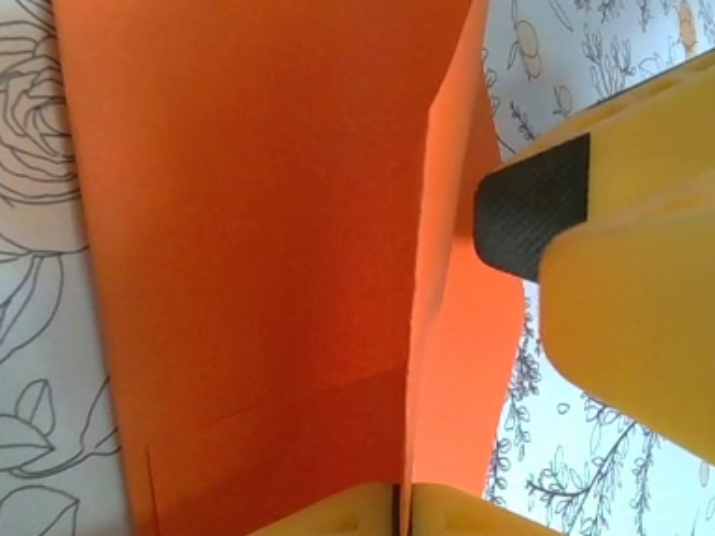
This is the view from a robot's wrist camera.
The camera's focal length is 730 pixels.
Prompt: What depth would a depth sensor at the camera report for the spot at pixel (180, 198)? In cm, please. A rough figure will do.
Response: 9

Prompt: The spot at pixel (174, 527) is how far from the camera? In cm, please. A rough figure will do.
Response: 9

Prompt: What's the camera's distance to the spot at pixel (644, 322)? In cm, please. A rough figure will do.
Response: 7

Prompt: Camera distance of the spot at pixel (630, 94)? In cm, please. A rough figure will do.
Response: 14

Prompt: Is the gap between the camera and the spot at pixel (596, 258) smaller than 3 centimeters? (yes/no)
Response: no

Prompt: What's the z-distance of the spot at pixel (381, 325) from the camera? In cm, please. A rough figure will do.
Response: 11

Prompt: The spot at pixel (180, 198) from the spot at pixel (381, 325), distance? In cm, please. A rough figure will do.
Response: 3

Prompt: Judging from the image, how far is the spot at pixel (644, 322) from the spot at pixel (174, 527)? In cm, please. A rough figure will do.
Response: 6

